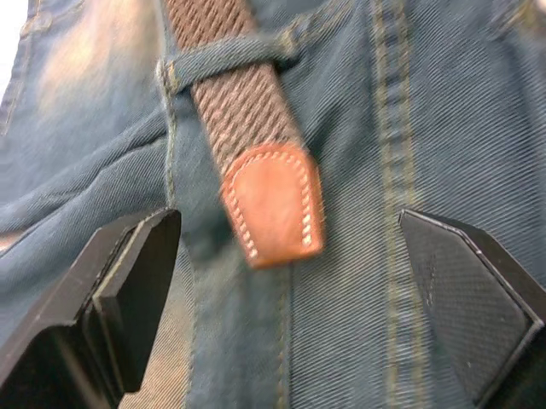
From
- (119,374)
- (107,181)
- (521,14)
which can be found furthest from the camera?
(107,181)

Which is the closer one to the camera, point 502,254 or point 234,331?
point 502,254

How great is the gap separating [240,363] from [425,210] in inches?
3.07

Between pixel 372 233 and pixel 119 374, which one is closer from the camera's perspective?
pixel 119 374

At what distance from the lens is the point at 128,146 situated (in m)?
0.139

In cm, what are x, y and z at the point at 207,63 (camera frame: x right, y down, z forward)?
(-2.4, -5.2, 12.4)

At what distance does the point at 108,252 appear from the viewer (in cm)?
6.7

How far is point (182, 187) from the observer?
0.125m

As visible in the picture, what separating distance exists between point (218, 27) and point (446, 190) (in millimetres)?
103

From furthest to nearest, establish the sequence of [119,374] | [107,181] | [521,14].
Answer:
[107,181] > [521,14] > [119,374]

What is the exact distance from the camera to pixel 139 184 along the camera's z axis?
0.430ft

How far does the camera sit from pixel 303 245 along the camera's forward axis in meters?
0.103

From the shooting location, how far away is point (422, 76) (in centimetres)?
10.9

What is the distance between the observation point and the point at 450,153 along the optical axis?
4.03 inches

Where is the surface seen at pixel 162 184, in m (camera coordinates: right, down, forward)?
(-0.043, -0.008, 0.130)

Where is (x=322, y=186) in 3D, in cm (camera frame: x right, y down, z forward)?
(1.7, -0.6, 11.7)

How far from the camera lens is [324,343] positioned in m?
0.107

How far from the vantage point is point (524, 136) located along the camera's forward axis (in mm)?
93

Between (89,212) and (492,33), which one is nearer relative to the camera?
(492,33)

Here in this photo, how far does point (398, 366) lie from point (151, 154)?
0.113m

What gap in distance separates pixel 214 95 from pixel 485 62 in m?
0.089

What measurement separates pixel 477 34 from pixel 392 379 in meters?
0.106

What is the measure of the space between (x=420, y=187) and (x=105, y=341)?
3.69 inches
